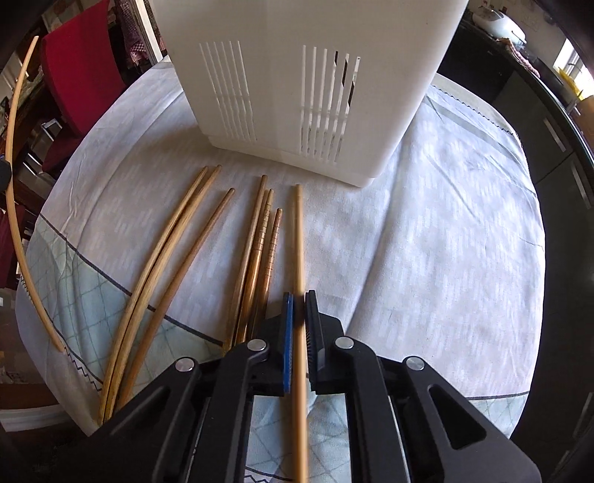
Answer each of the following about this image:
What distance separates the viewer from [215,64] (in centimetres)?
8.3

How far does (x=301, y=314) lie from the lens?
119 mm

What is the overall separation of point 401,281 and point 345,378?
0.084 metres

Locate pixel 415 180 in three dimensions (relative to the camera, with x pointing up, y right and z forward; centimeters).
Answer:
(5.1, 9.4, 15.5)

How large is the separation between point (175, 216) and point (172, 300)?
5.7 centimetres

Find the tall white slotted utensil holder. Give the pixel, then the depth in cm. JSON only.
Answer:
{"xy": [307, 74], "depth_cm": 7.9}

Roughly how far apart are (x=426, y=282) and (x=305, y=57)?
0.144 metres

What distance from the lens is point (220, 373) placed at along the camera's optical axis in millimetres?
62

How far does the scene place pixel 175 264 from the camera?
5.32 inches

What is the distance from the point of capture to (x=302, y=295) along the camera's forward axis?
0.124 m

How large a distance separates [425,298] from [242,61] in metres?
0.169

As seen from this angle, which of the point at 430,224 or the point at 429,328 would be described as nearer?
the point at 429,328

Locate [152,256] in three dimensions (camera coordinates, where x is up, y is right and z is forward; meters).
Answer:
(-0.007, -0.097, 0.134)

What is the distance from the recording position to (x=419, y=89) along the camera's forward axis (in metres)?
0.066

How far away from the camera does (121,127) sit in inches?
7.23

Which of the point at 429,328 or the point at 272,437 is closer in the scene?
the point at 272,437

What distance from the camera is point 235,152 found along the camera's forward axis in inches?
6.37

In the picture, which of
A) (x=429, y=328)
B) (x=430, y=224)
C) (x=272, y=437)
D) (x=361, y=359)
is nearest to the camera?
(x=361, y=359)
